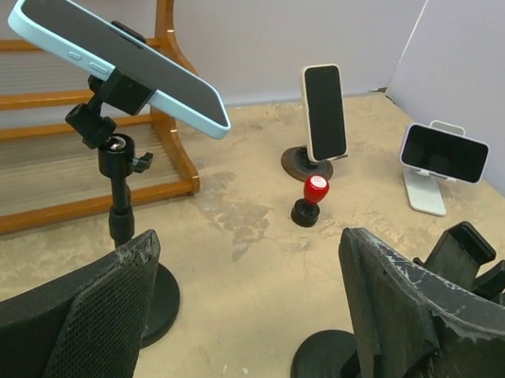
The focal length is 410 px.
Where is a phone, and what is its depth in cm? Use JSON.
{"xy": [54, 24], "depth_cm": 23.3}
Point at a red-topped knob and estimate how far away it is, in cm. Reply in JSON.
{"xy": [316, 184], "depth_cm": 56.6}
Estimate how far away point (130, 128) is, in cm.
67.1
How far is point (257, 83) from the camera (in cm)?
83.7
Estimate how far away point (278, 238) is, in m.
0.57
